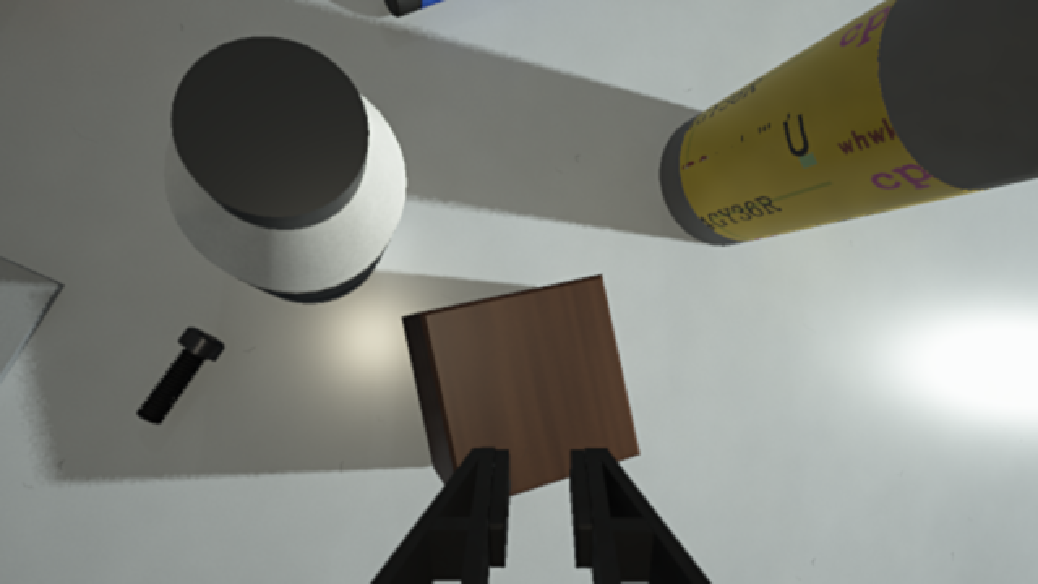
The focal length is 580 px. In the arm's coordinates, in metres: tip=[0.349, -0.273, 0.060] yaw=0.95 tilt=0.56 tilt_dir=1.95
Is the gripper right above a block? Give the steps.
Block: at (523, 380)
Going straight down, the gripper lands at: (467, 416)
Gap right in the picture ≈ 0.016 m
Gap up in the picture ≈ 0.009 m
Picture right, in the arm's axes = (cos(yaw), sin(yaw)) = (cos(0.95), sin(0.95)) = (0.582, 0.813)
Picture up, in the arm's axes = (-sin(yaw), cos(yaw)) = (-0.813, 0.582)
Move = gap right · picture right + gap up · picture up = 0.016 · (0.582, 0.813) + 0.009 · (-0.813, 0.582) = (0.002, 0.018) m
New position = tip + move = (0.349, -0.273) + (0.002, 0.018) = (0.351, -0.255) m
Length of the move = √(0.002² + 0.018²) = 0.018 m
Lined up (within 0.02 m)? 0.018 < 0.02, so yes
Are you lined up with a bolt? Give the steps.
Bolt: at (180, 373)
Going straight down, the gripper lands at: (467, 416)
Gap right in the picture ≈ -0.078 m
Gap up in the picture ≈ 0.009 m
Picture right, in the arm's axes = (cos(yaw), sin(yaw)) = (cos(0.95), sin(0.95)) = (0.582, 0.813)
Picture up, in the arm's axes = (-sin(yaw), cos(yaw)) = (-0.813, 0.582)
Move = gap right · picture right + gap up · picture up = -0.078 · (0.582, 0.813) + 0.009 · (-0.813, 0.582) = (-0.053, -0.058) m
New position = tip + move = (0.349, -0.273) + (-0.053, -0.058) = (0.296, -0.331) m
Length of the move = √((-0.053)² + (-0.058)²) = 0.079 m
Lined up (within 0.02 m)? 0.079 ≥ 0.02, so no
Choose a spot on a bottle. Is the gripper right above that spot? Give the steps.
Bottle: at (283, 169)
Going straight down, the gripper lands at: (467, 416)
Gap right in the picture ≈ -0.041 m
Gap up in the picture ≈ 0.049 m
Picture right, in the arm's axes = (cos(yaw), sin(yaw)) = (cos(0.95), sin(0.95)) = (0.582, 0.813)
Picture up, in the arm's axes = (-sin(yaw), cos(yaw)) = (-0.813, 0.582)
Move = gap right · picture right + gap up · picture up = -0.041 · (0.582, 0.813) + 0.049 · (-0.813, 0.582) = (-0.064, -0.005) m
New position = tip + move = (0.349, -0.273) + (-0.064, -0.005) = (0.285, -0.278) m
Length of the move = √((-0.064)² + (-0.005)²) = 0.064 m
Lined up (within 0.02 m)? 0.064 ≥ 0.02, so no
